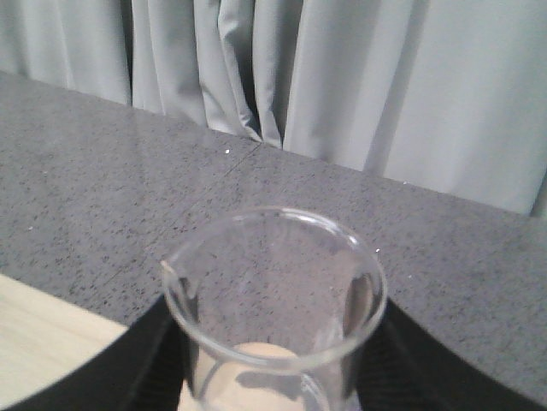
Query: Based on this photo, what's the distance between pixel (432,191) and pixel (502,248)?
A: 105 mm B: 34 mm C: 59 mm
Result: A: 105 mm
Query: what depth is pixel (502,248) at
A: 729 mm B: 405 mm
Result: B: 405 mm
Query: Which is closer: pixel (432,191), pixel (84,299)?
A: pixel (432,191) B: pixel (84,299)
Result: B: pixel (84,299)
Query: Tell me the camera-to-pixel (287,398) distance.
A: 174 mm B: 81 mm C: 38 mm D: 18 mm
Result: B: 81 mm
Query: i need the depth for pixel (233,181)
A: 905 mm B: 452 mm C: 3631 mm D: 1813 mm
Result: B: 452 mm
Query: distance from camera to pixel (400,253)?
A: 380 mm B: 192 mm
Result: A: 380 mm
